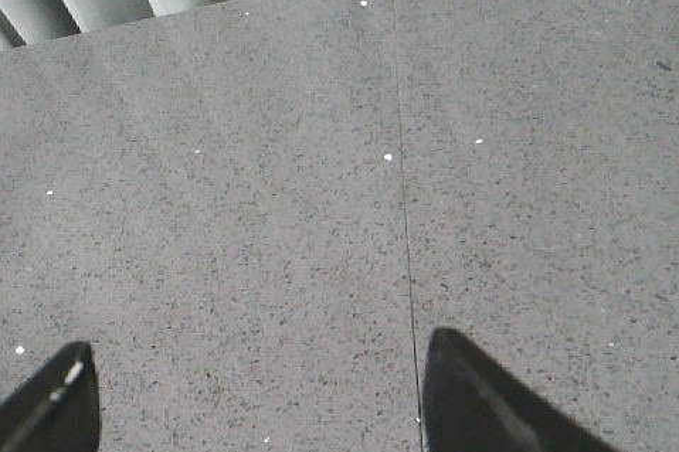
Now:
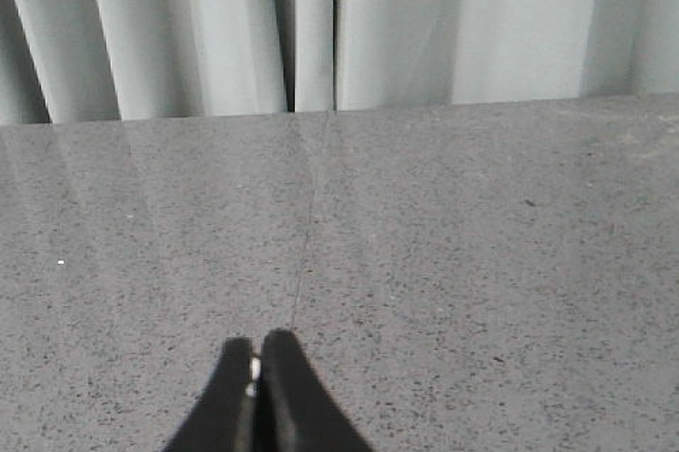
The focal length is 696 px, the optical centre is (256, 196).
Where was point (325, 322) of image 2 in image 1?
[446, 269]
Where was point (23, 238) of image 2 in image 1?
[91, 196]
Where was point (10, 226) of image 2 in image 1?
[73, 180]
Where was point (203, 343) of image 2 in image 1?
[316, 312]
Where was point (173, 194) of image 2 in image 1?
[237, 114]
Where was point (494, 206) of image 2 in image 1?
[620, 77]
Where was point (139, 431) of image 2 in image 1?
[273, 431]
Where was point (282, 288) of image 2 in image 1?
[388, 228]
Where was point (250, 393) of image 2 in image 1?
on the gripper
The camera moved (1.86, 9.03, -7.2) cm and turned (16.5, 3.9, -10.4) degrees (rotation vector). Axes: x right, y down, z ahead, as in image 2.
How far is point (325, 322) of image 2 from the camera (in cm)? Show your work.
In image 1: (446, 269)
Lens distortion: small
Corrected for the turn = (446, 269) rotated by (-16.5, -3.9, 10.4) degrees = (373, 512)
Parallax in y = 512 - 322 = 190 px
Pixels from centre = 512 - 196 = 316 px
Depth = (focal length * move down - pixels from centre * move ahead) / parallax = (696 * 9.03 - 316 * (-7.2)) / 190 = (6284.88 - (-2275.2)) / 190 = 8560.08 / 190 = 45.1 cm
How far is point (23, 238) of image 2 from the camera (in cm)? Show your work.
In image 1: (91, 196)
Lens distortion: small
Corrected for the turn = (91, 196) rotated by (-16.5, -3.9, 10.4) degrees = (17, 366)
Parallax in y = 366 - 238 = 128 px
Pixels from centre = 366 - 196 = 170 px
Depth = (focal length * move down - pixels from centre * move ahead) / parallax = (696 * 9.03 - 170 * (-7.2)) / 128 = (6284.88 - (-1224)) / 128 = 7508.88 / 128 = 58.7 cm
